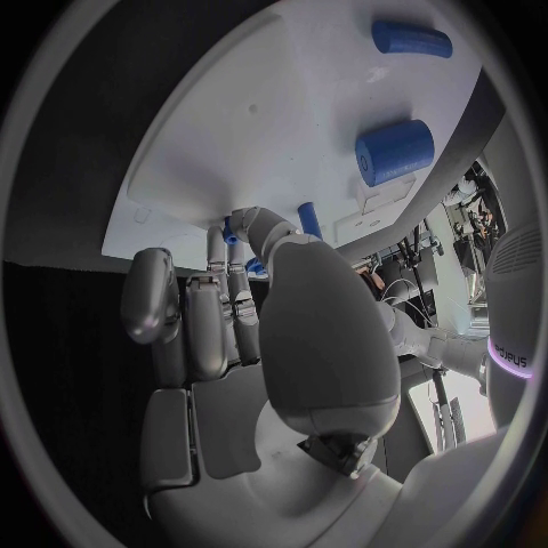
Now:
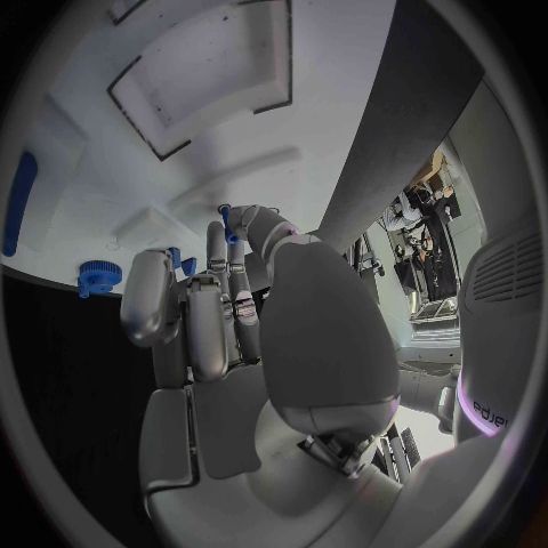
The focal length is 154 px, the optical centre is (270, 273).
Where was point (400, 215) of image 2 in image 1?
[455, 189]
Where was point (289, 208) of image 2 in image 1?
[383, 218]
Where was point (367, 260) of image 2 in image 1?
[425, 239]
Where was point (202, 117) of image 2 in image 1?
[379, 202]
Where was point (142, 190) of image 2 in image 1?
[330, 217]
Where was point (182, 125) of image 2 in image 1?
[373, 205]
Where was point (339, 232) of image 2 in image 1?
[405, 222]
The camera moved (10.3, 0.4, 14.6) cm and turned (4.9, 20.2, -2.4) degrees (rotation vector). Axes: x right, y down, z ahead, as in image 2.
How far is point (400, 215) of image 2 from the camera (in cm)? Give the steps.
Same point in image 1: (455, 189)
Lens distortion: too large to triangulate
Depth ~ 186.1 cm
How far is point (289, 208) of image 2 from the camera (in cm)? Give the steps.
Same point in image 1: (383, 218)
Lens distortion: too large to triangulate
Depth ~ 16.9 cm
